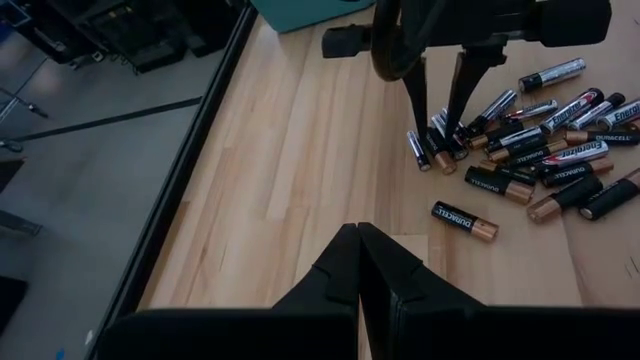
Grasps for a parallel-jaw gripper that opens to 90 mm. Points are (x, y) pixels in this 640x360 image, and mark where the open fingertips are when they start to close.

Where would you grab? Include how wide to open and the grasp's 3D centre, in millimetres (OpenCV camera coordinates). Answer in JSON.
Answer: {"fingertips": [[452, 242], [474, 205]], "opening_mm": 35, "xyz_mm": [110, 32, 251]}

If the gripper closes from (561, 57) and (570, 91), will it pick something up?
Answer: Yes

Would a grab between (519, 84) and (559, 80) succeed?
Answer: No

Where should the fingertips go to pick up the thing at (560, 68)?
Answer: [[542, 67], [558, 92]]

